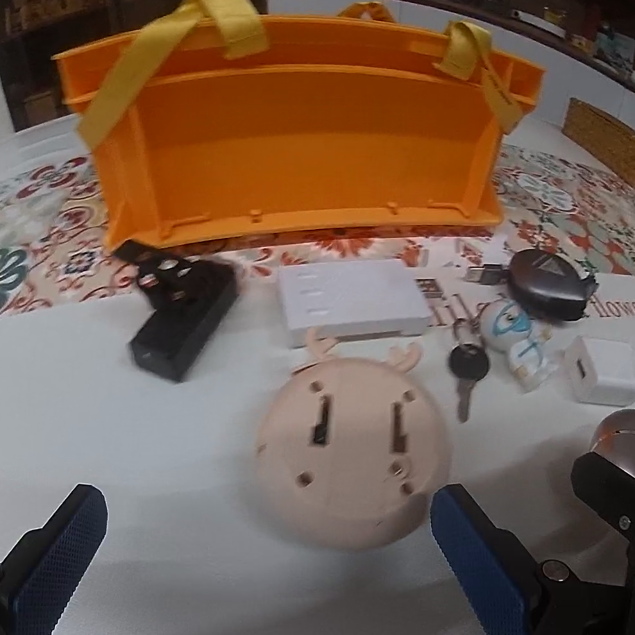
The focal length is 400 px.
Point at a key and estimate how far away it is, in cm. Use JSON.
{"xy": [466, 371], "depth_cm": 18.0}
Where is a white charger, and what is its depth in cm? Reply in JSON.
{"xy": [604, 371], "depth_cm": 15.6}
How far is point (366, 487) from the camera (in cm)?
11.9
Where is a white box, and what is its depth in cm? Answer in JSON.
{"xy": [351, 306], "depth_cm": 19.0}
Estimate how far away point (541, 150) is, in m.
0.43
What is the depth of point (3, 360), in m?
0.20
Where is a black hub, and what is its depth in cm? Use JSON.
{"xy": [184, 319], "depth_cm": 17.9}
